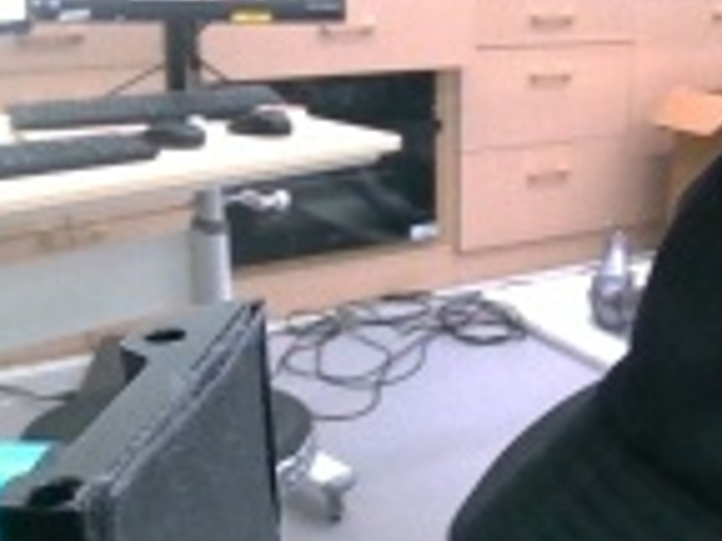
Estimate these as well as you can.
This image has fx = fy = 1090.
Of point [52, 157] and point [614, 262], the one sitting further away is point [614, 262].
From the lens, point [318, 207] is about 2.9 meters away.
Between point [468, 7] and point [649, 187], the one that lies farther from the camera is point [649, 187].
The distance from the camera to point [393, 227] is 3.0 meters.
